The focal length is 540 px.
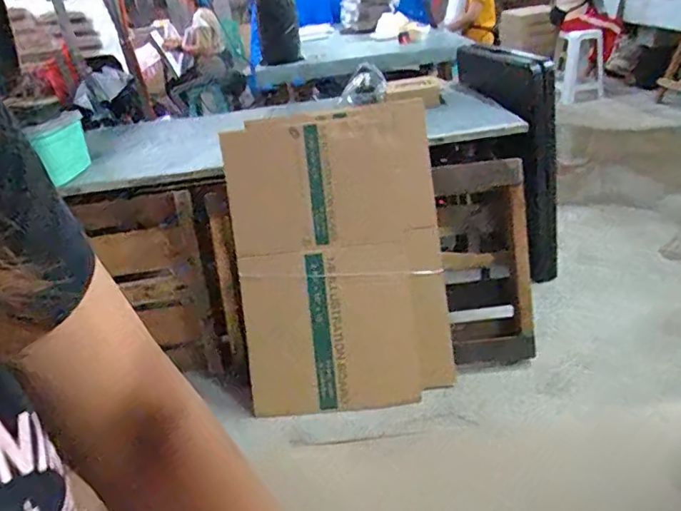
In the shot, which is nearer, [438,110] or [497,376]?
[497,376]

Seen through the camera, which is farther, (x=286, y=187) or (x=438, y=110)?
(x=438, y=110)

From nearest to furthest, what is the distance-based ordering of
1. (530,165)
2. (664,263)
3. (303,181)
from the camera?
(303,181) < (530,165) < (664,263)

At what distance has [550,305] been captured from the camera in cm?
214.6

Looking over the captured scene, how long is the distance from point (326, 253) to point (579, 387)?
0.936 metres

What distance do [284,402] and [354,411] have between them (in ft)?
0.746

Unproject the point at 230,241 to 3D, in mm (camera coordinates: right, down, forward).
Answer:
(-352, -45, 1731)

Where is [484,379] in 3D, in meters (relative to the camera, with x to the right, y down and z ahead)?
(0.481, 0.414, 1.803)

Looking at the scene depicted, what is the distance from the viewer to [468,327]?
1.951 meters

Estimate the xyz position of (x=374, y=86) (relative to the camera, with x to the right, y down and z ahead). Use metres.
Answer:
(0.140, -0.695, 2.219)

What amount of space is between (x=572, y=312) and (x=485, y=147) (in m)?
0.714

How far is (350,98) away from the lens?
2.177 metres

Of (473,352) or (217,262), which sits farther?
(473,352)

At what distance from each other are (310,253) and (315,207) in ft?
0.478

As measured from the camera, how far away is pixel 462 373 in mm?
1790

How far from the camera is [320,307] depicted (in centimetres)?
169.5

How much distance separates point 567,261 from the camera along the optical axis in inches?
92.08

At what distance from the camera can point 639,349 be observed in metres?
1.810

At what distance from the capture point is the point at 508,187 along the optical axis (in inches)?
72.69

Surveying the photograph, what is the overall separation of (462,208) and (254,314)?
0.896 meters

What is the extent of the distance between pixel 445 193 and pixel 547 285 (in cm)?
62.0

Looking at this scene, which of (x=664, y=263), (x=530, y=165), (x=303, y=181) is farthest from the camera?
(x=664, y=263)

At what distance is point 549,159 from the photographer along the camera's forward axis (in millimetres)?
1827
